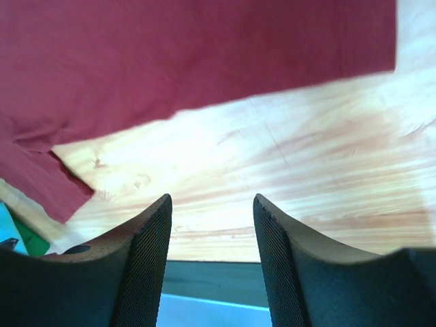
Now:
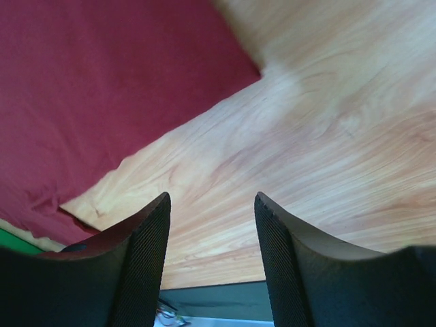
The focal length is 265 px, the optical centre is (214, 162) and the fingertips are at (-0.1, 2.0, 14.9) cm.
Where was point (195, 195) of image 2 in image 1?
[234, 166]
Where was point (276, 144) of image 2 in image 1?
[355, 135]
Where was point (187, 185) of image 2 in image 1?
[233, 154]
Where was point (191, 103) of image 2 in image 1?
[306, 73]
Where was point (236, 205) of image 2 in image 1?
[274, 184]
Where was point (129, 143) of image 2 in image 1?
[201, 96]
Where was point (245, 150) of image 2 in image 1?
[322, 133]
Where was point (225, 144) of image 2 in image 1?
[305, 123]
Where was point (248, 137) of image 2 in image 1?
[333, 122]
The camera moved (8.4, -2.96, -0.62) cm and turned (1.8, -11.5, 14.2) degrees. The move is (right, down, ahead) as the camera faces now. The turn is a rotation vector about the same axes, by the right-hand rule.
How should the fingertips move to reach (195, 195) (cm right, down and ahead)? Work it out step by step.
In image 1: (234, 166)
Lens distortion: small
Corrected for the turn = (234, 166) rotated by (-1.8, 11.5, -14.2) degrees = (290, 163)
Parallax in x = 290 - 195 = 95 px
Pixels from centre = 290 - 214 = 76 px
Depth = (focal length * move right - pixels from centre * move ahead) / parallax = (265 * 8.4 - 76 * (-0.62)) / 95 = (2226 - (-47.12)) / 95 = 2273.12 / 95 = 23.9 cm
Right of the camera = (x - centre x) * depth / focal length = (195 - 214) * 23.9 / 265 = -1.7 cm
Down from the camera = (y - centre y) * depth / focal length = (195 - 162) * 23.9 / 265 = 3.0 cm
From the fingertips = (right, down, depth) - fingertips = (-1.7, 3.0, 23.9) - (-0.1, 2.0, 14.9) = (-1.6, 1.0, 9.0) cm
Between the fingers? no
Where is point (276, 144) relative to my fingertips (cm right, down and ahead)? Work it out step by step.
In image 1: (355, 135)
Lens distortion: small
Corrected for the turn = (355, 135) rotated by (-1.8, 11.5, -14.2) degrees = (419, 95)
Parallax in x = 419 - 276 = 143 px
Pixels from centre = 419 - 214 = 205 px
Depth = (focal length * move right - pixels from centre * move ahead) / parallax = (265 * 8.4 - 205 * (-0.62)) / 143 = (2226 - (-127.1)) / 143 = 2353.1 / 143 = 16.5 cm
Right of the camera = (x - centre x) * depth / focal length = (276 - 214) * 16.5 / 265 = 3.9 cm
Down from the camera = (y - centre y) * depth / focal length = (144 - 162) * 16.5 / 265 = -1.1 cm
From the fingertips = (right, down, depth) - fingertips = (3.9, -1.1, 16.5) - (-0.1, 2.0, 14.9) = (4.0, -3.1, 1.6) cm
Between the fingers? no
